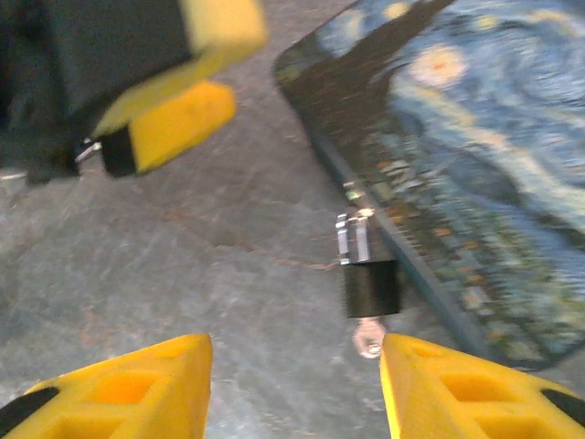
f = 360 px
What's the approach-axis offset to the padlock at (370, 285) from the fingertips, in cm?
8.2 cm

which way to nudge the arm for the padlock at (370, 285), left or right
right

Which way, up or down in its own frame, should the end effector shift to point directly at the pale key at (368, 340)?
down

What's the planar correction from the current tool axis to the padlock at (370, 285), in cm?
right: 3.8 cm; down: 4.1 cm

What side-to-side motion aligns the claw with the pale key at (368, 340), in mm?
right: 39 mm

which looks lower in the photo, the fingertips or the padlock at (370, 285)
the fingertips

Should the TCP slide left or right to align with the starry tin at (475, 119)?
right

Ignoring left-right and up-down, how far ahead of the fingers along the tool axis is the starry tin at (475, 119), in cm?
7.6 cm

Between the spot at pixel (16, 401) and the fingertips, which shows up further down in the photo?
the spot at pixel (16, 401)

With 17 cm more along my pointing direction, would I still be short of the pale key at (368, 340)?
no

